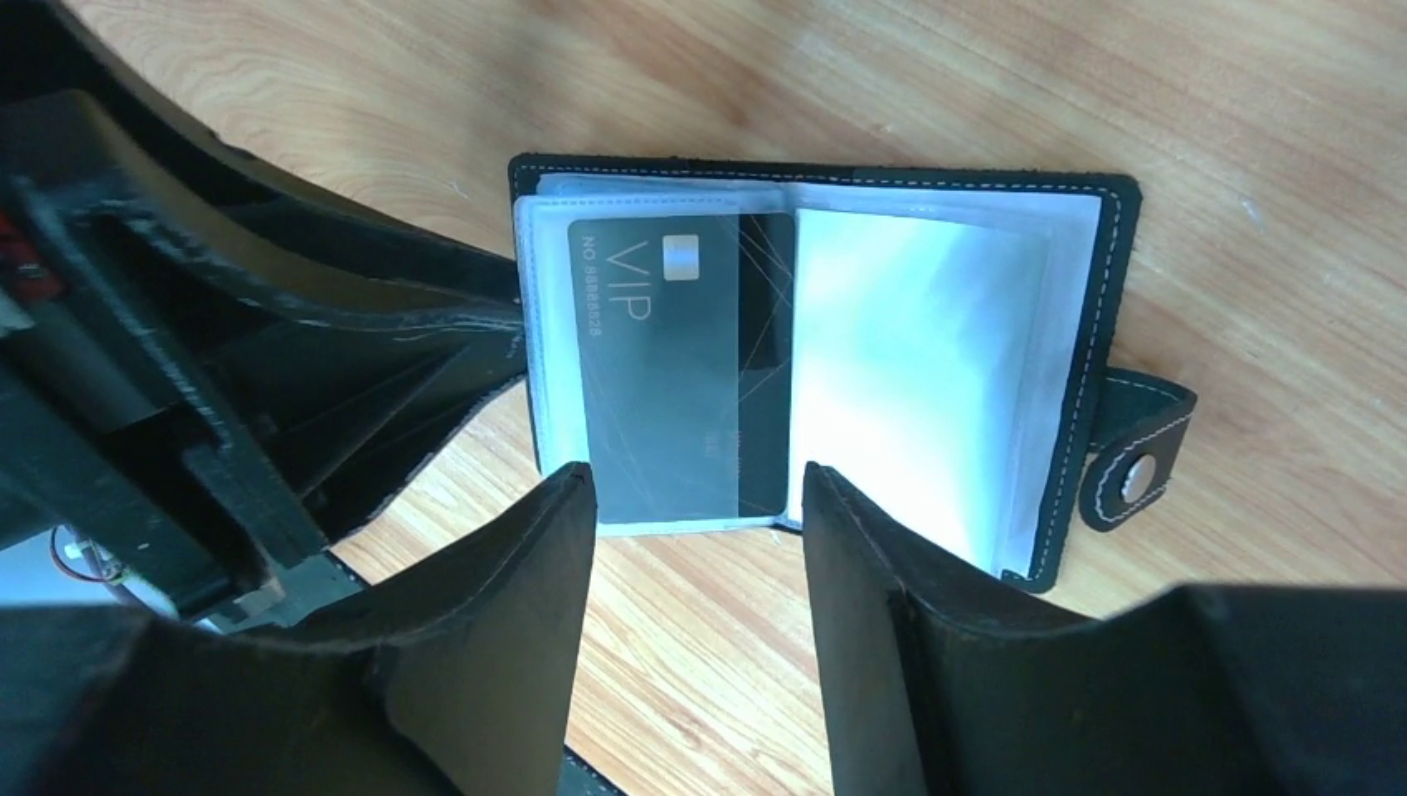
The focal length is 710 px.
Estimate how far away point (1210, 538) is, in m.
0.163
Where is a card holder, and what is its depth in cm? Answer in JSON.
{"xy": [793, 314], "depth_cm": 17.7}
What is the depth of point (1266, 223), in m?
0.137
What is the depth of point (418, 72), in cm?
20.7
